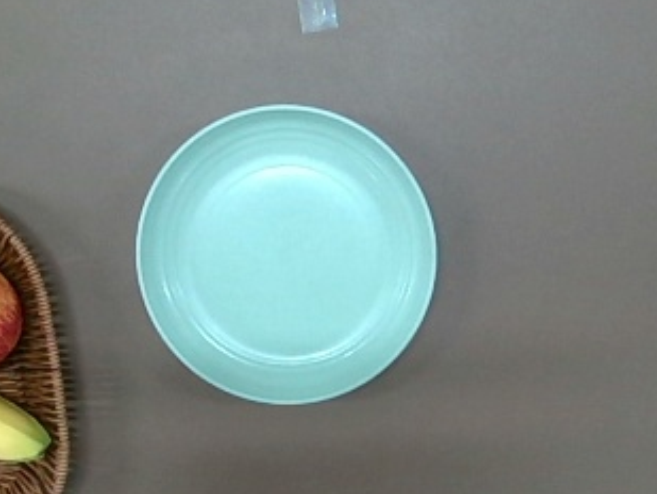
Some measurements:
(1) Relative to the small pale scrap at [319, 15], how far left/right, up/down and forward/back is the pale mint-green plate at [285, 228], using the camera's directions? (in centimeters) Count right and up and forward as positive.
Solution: [-2.3, -14.0, 1.5]
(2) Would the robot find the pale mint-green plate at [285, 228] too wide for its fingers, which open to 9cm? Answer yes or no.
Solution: yes
